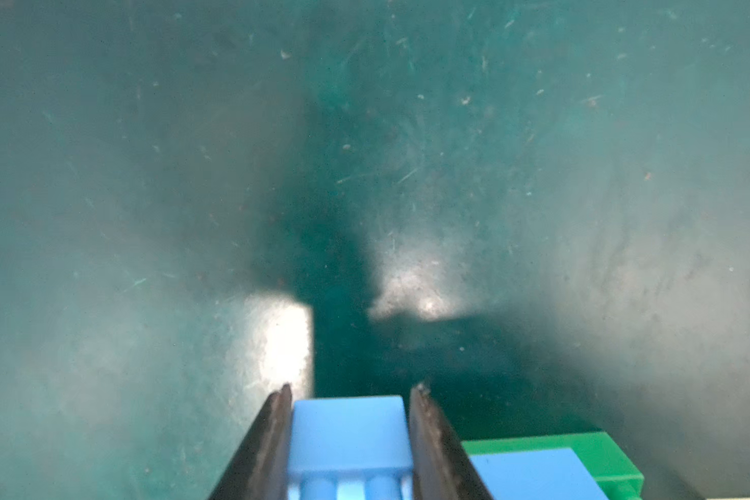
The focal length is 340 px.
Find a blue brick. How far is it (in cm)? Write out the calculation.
Position in the image: (349, 465)
Edge pixels: (288, 467), (411, 467)
Size in pixels = 411 - 288 = 123 px
Physical size: about 2.9 cm
Depth = focal length * physical size / size in pixels = 340 * 2.9 / 123 = 8.0 cm
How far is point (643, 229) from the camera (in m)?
0.122
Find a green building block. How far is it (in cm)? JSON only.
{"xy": [618, 477], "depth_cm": 12.0}
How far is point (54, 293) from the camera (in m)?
0.113
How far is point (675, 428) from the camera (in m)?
0.148
